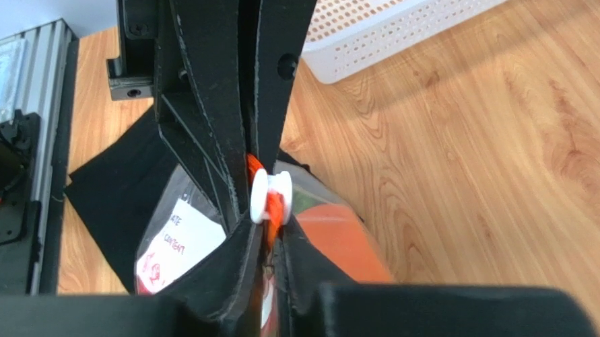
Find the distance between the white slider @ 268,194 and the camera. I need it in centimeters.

Close to 13.0 cm.

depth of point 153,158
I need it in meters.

Point 153,158 sits about 0.506 m away.

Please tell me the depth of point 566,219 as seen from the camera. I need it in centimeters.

About 40.2 cm.

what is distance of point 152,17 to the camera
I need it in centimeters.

Maybe 14.5 cm.

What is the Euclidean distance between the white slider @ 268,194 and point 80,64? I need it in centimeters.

My estimate is 63.4 cm.

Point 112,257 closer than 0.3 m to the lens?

No.

